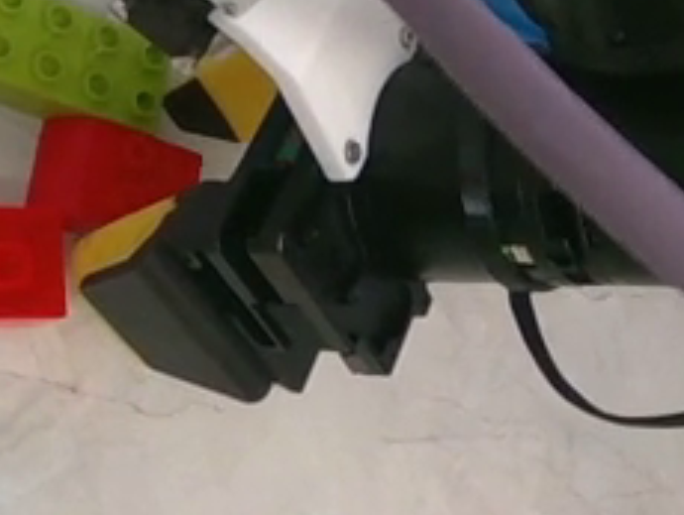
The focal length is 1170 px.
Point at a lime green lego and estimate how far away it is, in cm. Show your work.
Pixel: (37, 55)
Edges: (42, 114), (78, 6)
Apparent size = sqrt((78 - 42)^2 + (114 - 6)^2) = 114 px
True size: about 3.4 cm
Distance from the camera = focal length * true size / apparent size = 1170 * 3.4 / 114 = 34.9 cm
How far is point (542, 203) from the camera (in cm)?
25.4
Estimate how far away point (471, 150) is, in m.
0.26
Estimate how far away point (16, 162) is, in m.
0.35
